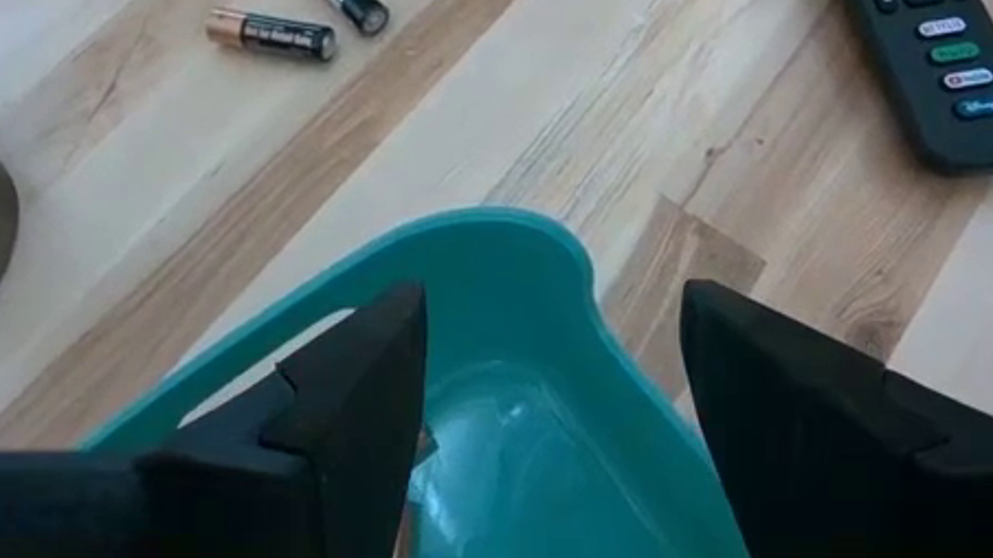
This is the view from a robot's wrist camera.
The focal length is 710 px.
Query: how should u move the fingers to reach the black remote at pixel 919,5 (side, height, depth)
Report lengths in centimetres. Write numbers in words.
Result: Right: fourteen centimetres, then up: four centimetres, then forward: fifteen centimetres
